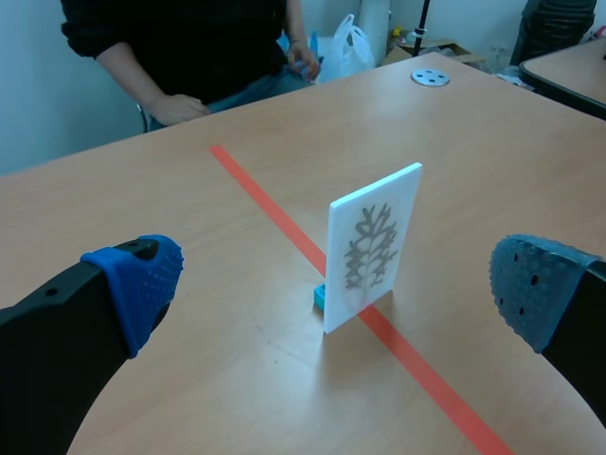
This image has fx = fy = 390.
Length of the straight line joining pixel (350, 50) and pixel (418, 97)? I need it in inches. approx. 63.7 in
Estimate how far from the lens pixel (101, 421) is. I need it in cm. approx. 31.1 cm
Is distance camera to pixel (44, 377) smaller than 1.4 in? no
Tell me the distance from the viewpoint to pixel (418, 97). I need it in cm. approx. 73.8 cm
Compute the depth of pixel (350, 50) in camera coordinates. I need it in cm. approx. 217.8 cm
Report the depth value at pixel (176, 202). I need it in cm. approx. 51.0 cm
